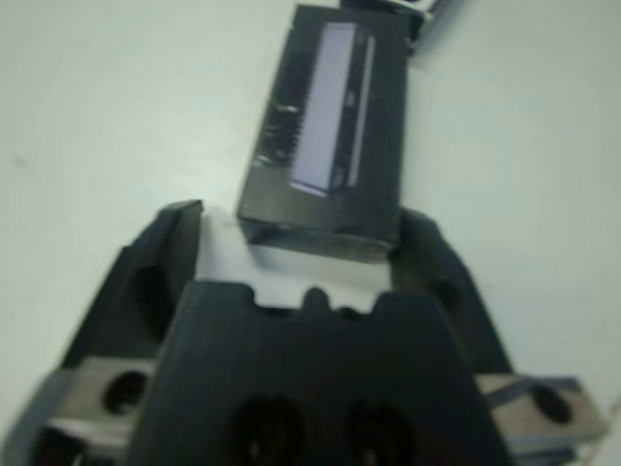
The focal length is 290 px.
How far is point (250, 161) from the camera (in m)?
0.103
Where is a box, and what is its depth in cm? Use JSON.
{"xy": [320, 194], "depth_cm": 9.8}
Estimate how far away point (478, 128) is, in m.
0.136
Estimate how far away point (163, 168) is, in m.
0.126
